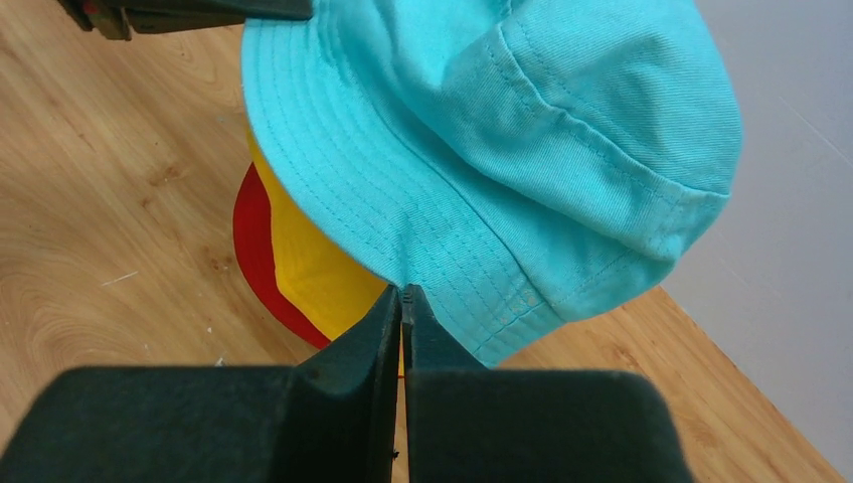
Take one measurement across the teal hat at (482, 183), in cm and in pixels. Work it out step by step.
Actual size ≈ 15.6 cm
Endpoints: (282, 183), (730, 183)
Size in pixels = 730 − 282 = 448 px
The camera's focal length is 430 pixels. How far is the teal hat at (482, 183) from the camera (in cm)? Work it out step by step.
Depth = focal length × actual size ÷ size in pixels = 430 × 15.6 ÷ 448 = 15.0 cm
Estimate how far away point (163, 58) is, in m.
0.413
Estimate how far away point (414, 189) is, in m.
0.169
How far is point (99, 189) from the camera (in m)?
0.328
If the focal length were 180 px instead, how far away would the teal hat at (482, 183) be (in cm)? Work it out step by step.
Depth = focal length × actual size ÷ size in pixels = 180 × 15.6 ÷ 448 = 6.3 cm
